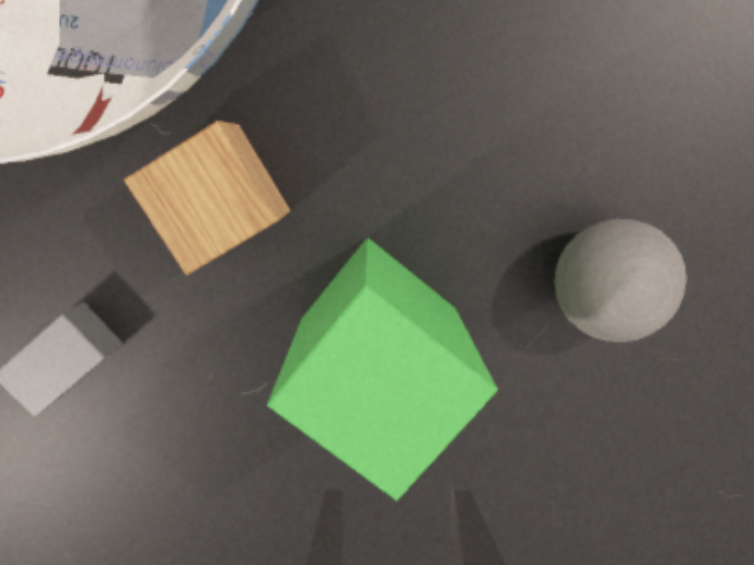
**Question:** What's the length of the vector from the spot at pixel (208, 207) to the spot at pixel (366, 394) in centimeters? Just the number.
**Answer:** 11

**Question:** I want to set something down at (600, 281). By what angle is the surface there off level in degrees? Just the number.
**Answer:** 37

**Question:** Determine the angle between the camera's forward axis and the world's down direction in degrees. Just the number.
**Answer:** 11

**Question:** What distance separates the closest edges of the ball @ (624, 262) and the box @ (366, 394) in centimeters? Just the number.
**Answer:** 5

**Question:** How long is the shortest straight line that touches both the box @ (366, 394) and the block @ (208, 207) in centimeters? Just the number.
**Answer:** 4

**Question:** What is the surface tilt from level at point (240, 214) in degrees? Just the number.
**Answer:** 0

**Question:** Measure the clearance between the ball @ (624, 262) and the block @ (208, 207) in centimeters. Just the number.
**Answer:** 13

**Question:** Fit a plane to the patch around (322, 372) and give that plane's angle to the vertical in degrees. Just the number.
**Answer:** 90

